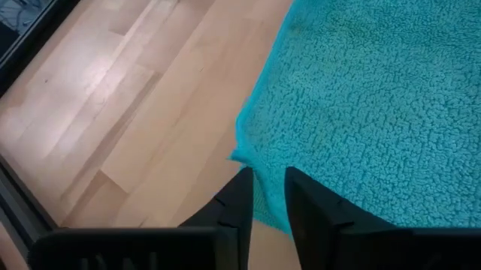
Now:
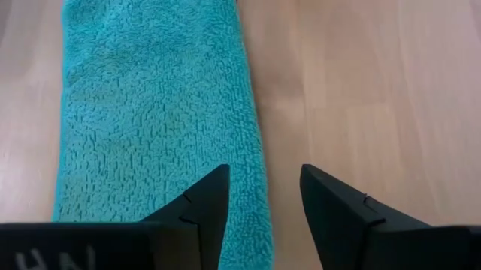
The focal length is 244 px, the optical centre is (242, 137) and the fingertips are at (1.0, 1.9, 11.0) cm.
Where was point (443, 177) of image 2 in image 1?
out of view
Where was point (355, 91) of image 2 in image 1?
out of view
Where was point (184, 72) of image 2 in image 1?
[432, 73]
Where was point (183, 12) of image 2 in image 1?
[454, 6]
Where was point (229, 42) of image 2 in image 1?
out of view
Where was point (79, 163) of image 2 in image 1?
[273, 107]
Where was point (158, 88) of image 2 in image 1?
[391, 77]
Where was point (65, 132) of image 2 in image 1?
[271, 72]
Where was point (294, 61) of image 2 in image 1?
out of view
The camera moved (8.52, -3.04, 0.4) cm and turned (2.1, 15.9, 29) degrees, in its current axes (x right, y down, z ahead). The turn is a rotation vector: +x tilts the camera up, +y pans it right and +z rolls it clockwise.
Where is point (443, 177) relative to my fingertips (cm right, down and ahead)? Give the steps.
Same point in image 1: out of view, so can't triangulate
Depth: about 12.2 cm
Right of the camera: about 10.2 cm
Down from the camera: about 2.0 cm
From the fingertips = (right, down, depth) - fingertips = (10.2, 2.0, 12.2) - (1.0, 1.9, 11.0) = (9.2, 0.1, 1.2) cm
Between the fingers? no
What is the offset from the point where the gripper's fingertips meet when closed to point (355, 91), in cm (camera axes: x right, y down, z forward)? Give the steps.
Same point in image 1: out of view, so can't triangulate
Depth: about 14.4 cm
Right of the camera = (x - centre x) * depth / focal length = (355 - 242) * 14.4 / 244 = 6.7 cm
Down from the camera = (y - centre y) * depth / focal length = (91 - 137) * 14.4 / 244 = -2.7 cm
From the fingertips = (right, down, depth) - fingertips = (6.7, -2.7, 14.4) - (1.0, 1.9, 11.0) = (5.7, -4.6, 3.4) cm
Between the fingers? no
